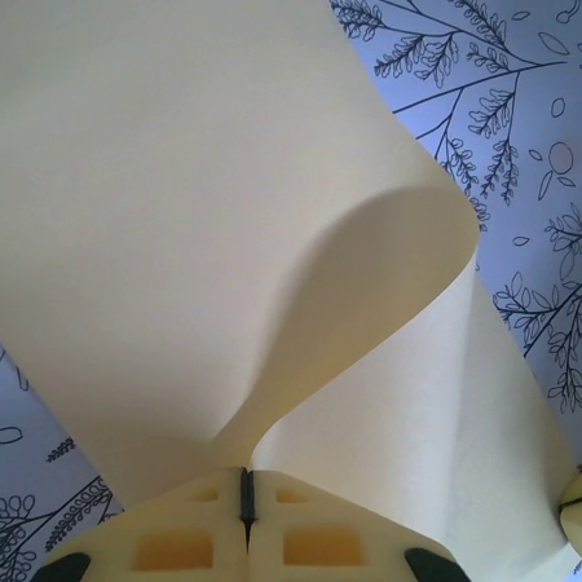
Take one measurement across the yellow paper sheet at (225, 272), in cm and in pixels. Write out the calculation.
Physical size ≈ 10.0 cm
Edge pixels: (49, 405), (409, 136)
Size in the image = √((409 - 49)² + (405 - 136)²) = 449 px
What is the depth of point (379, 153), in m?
0.12
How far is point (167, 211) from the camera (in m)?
0.10
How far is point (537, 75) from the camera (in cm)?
13.5
